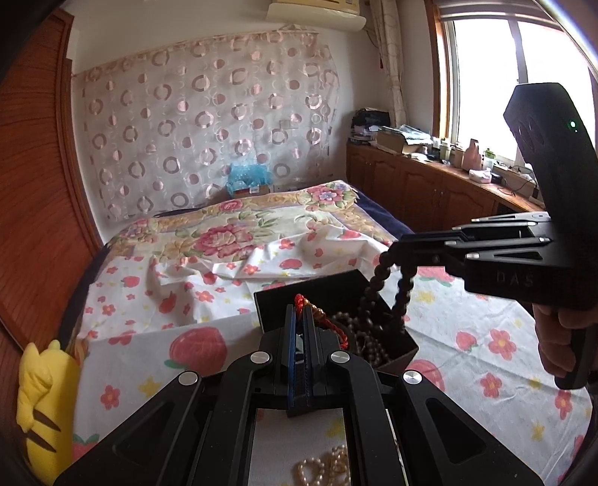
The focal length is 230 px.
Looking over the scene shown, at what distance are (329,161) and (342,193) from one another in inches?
36.23

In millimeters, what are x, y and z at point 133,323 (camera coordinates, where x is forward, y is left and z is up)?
(514, 482, -228)

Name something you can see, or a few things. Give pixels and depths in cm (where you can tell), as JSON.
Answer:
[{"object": "yellow plush toy", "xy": [44, 397]}, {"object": "black jewelry box", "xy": [277, 299], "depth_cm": 24.8}, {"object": "cluttered wooden counter", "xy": [449, 175], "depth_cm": 114.5}, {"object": "red braided cord bracelet", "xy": [326, 323]}, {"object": "pearl strand", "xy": [321, 468]}]

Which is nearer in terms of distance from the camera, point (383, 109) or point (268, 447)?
point (268, 447)

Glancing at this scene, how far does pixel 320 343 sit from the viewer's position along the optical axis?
89 mm

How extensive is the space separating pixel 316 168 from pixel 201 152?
103.8cm

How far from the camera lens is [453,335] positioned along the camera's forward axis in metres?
0.233

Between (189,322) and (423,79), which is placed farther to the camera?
(423,79)

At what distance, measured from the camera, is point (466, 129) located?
1363mm

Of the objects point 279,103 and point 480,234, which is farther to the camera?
point 279,103

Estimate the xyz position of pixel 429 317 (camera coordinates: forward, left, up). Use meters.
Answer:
(0.264, -0.176, -0.098)

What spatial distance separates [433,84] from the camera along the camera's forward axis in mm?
1322

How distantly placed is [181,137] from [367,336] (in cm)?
192.6

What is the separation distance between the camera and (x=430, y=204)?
53.24 inches

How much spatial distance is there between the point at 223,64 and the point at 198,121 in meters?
0.526

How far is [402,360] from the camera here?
0.170 metres

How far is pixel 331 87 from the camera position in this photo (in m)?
1.741

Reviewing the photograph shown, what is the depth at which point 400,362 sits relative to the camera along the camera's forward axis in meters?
0.170
